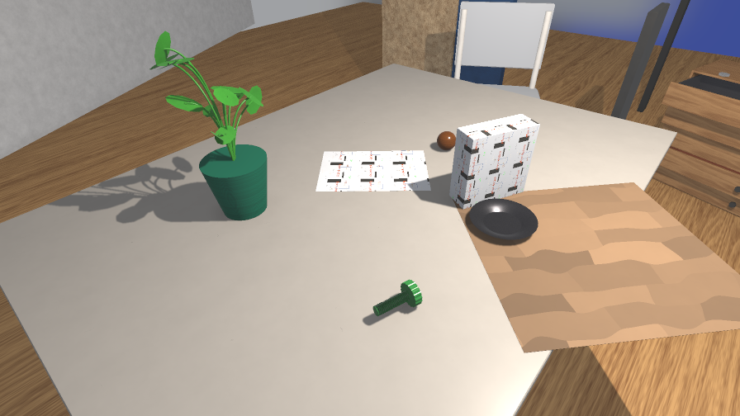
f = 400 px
1. Does the plate @ (504, 219) fall at a range of less than 200 centimeters from the camera?
A. No
B. Yes
B
2. Which is the far one, the box @ (492, 159) or the ball @ (446, 140)?
A. the box
B. the ball
B
3. What distance separates pixel (421, 161) from the camera?
A. 192.5 centimeters
B. 115.2 centimeters
C. 69.0 centimeters
D. 41.3 centimeters
B
4. From where this photo was taken, how far away is pixel (250, 167)?
A. 180.4 centimeters
B. 366.9 centimeters
C. 88.7 centimeters
C
5. I'm trying to tell which is farther from the camera, pixel (152, 359) or pixel (484, 75).
A. pixel (484, 75)
B. pixel (152, 359)
A
6. how far is pixel (249, 160) from the ball @ (446, 140) in real life
A. 219.5 centimeters
B. 435.6 centimeters
C. 55.7 centimeters
D. 110.6 centimeters
C
7. How far away from the viewer does pixel (519, 210) sit?
A. 94.1 centimeters
B. 44.6 centimeters
A
